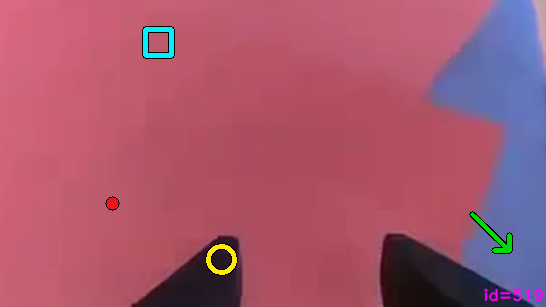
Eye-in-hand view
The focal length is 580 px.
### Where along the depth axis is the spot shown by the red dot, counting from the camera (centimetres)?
12.3 cm

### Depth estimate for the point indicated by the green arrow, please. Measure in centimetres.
13.6 cm

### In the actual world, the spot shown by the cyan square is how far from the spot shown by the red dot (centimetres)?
3.6 cm

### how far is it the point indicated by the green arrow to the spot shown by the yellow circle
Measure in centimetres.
7.8 cm

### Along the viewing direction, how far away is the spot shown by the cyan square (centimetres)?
12.4 cm

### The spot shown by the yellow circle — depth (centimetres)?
9.1 cm

